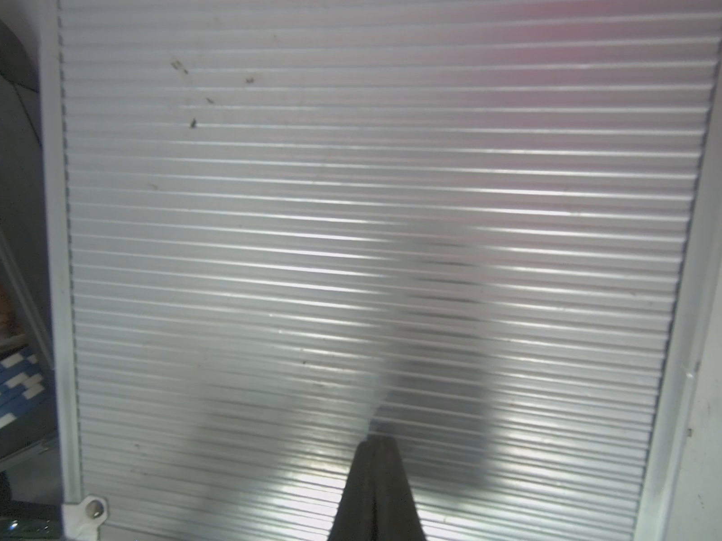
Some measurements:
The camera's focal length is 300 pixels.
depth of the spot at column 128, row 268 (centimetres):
9.7
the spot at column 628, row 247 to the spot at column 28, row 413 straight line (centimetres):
20.5
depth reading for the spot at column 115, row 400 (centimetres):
10.5
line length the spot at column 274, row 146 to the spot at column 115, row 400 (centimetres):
10.3
